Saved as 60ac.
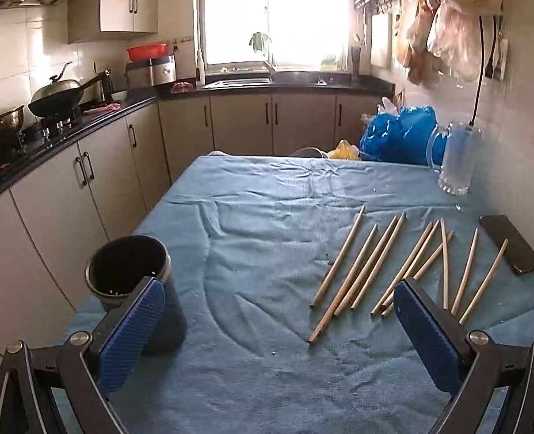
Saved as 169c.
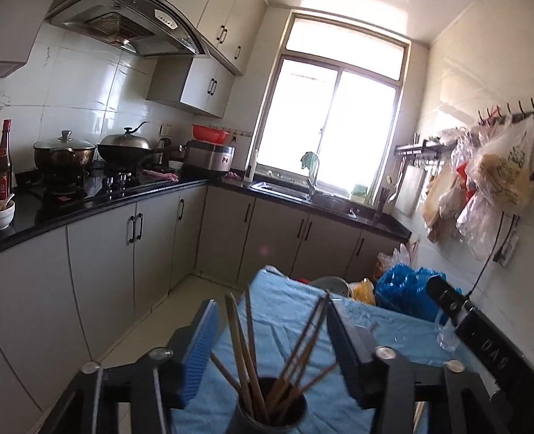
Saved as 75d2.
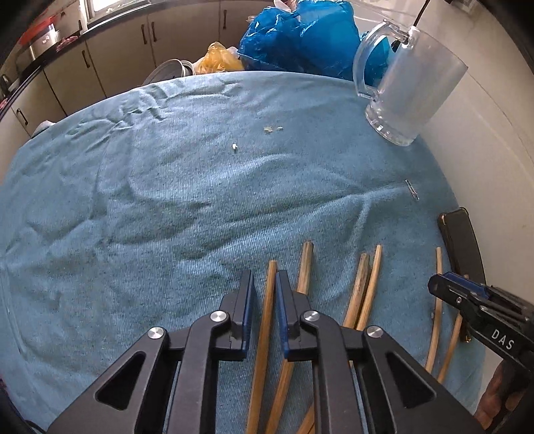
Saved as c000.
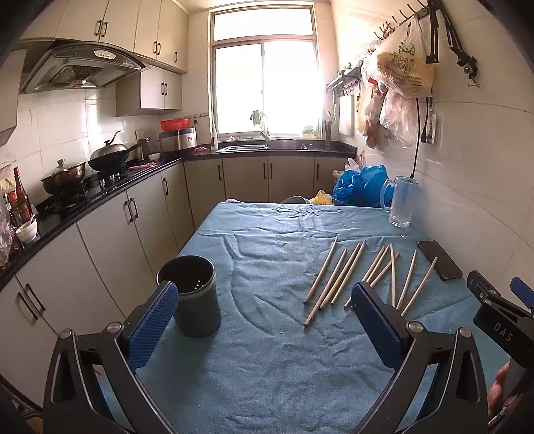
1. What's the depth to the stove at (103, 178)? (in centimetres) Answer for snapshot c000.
93.9 centimeters
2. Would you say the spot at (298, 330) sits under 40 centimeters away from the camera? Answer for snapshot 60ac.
yes
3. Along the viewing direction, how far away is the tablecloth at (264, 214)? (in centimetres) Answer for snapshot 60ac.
45.5 centimeters
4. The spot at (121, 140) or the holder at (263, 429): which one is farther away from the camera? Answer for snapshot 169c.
the spot at (121, 140)
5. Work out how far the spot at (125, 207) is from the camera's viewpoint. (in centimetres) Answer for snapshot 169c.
90.7 centimeters
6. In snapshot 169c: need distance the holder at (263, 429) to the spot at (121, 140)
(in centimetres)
126.2 centimeters
